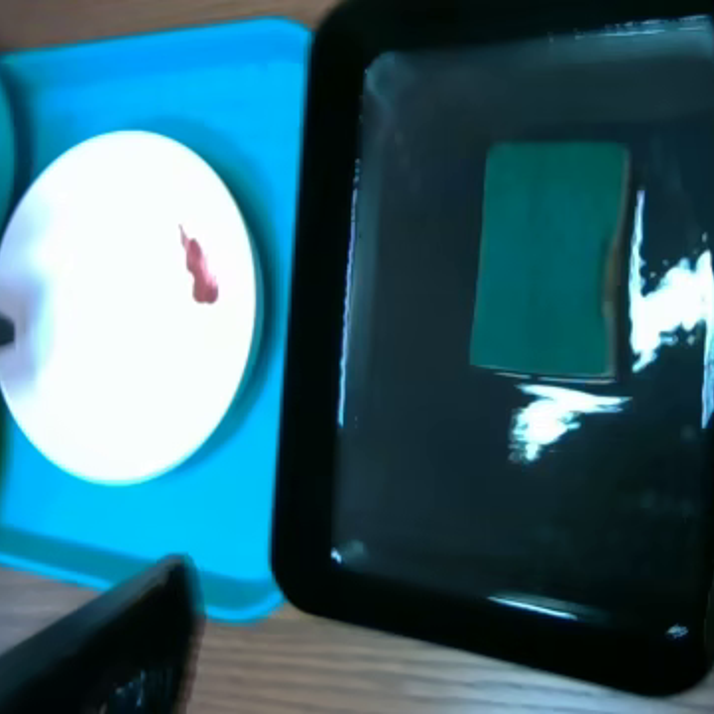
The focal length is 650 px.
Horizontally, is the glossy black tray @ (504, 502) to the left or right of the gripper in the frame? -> right
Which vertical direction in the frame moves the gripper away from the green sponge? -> down
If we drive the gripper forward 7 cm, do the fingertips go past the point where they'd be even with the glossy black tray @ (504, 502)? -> No
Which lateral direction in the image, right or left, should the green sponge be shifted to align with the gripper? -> left
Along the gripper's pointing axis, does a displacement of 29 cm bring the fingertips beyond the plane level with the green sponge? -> Yes
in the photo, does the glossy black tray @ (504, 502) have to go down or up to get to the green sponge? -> up
